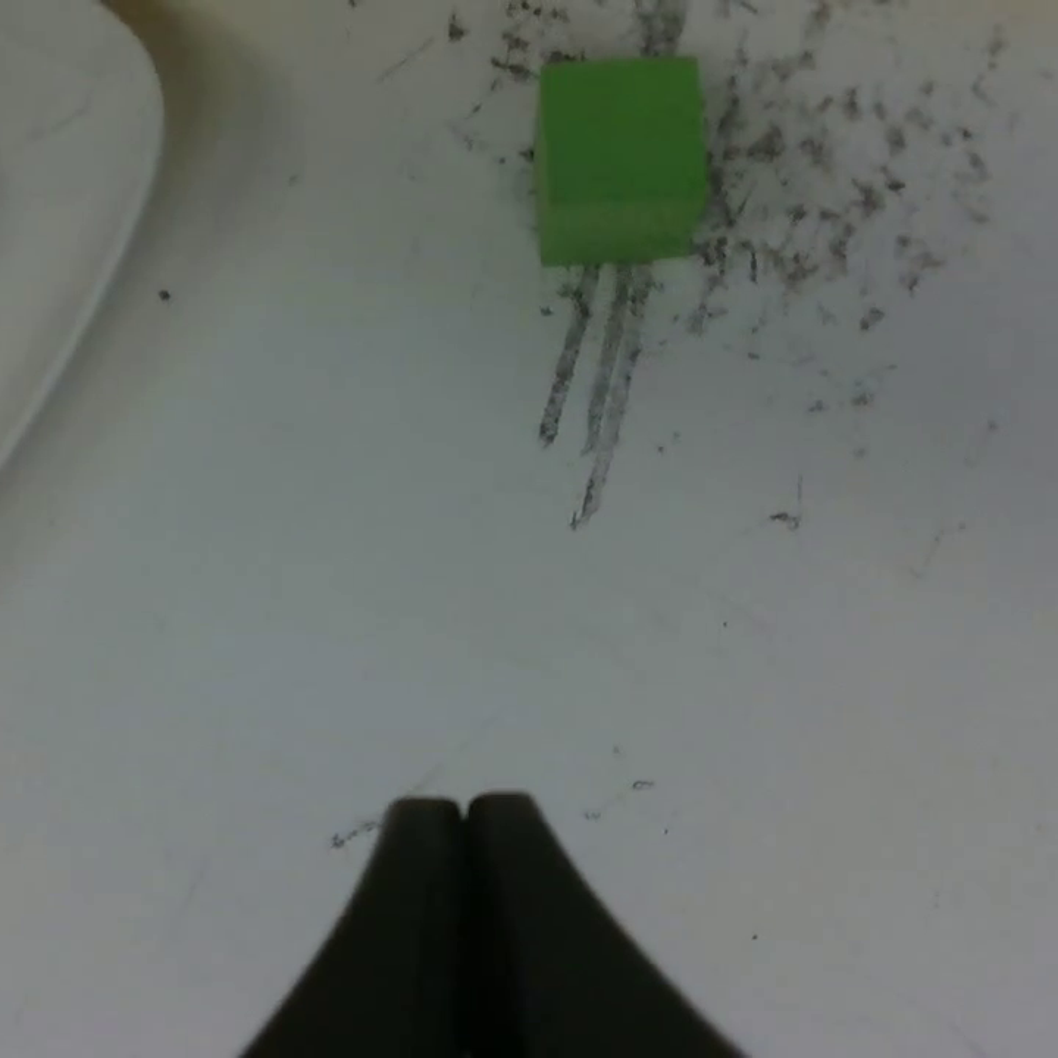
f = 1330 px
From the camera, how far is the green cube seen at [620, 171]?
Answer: 30 cm
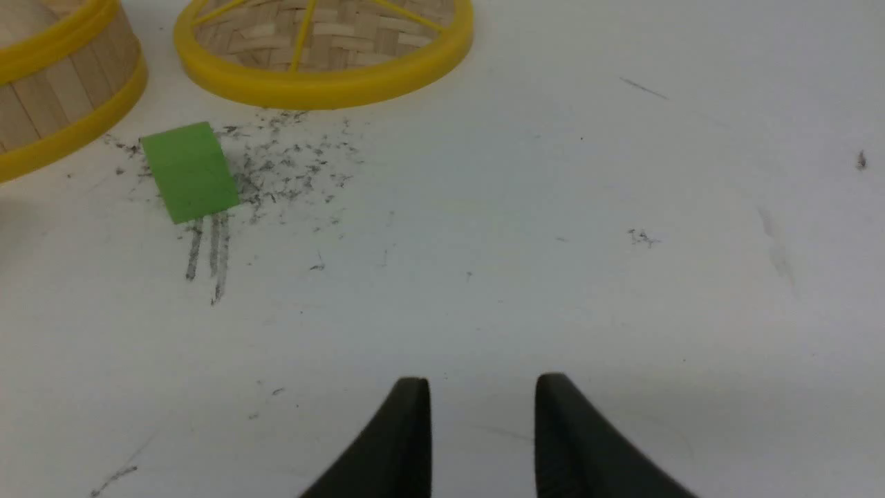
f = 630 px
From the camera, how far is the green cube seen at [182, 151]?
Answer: 33 cm
